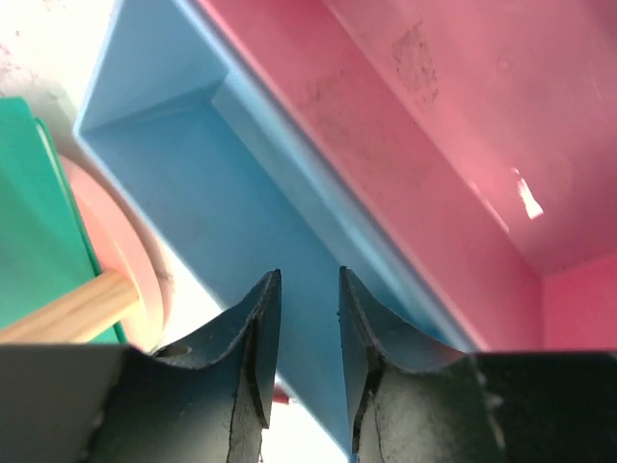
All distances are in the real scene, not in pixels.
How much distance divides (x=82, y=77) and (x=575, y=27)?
24.4 cm

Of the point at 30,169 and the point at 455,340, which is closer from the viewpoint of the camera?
the point at 455,340

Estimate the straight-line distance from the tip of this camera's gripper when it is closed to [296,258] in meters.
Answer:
0.025

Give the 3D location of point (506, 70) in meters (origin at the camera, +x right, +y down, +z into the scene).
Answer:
(0.066, -0.055, 0.128)

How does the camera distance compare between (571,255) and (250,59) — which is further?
(571,255)

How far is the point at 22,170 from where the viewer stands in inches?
9.04

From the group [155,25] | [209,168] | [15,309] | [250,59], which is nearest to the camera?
[250,59]

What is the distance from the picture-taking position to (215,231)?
151 millimetres

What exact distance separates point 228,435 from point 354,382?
1.97 inches

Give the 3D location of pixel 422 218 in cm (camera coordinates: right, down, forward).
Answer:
(3.1, -0.4, 10.8)

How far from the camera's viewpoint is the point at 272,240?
0.552ft

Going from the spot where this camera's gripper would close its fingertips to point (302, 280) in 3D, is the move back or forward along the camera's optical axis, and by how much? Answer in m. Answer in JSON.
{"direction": "forward", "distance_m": 0.019}

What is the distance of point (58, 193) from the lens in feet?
0.733

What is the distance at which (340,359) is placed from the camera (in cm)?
16.1

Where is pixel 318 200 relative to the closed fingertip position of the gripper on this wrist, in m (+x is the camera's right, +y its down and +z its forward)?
(0.004, -0.034, 0.030)

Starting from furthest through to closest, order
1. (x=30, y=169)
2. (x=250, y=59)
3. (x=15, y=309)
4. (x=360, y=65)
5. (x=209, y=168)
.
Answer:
(x=15, y=309) → (x=30, y=169) → (x=209, y=168) → (x=360, y=65) → (x=250, y=59)

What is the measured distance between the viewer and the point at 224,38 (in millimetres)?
90

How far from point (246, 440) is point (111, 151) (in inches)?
4.41

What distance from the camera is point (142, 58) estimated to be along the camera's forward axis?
4.75 inches

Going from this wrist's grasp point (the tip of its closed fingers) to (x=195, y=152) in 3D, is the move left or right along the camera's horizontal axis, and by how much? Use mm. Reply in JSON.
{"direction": "left", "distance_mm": 49}

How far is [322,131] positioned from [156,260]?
0.677 feet

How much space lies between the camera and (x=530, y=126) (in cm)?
13.2

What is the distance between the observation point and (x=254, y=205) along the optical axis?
0.559 feet

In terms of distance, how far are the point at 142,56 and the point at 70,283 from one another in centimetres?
20.4

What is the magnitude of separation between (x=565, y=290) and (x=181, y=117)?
17.2 centimetres

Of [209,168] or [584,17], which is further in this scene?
[209,168]

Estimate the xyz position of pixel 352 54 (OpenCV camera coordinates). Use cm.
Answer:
(1.4, -6.4, 13.6)
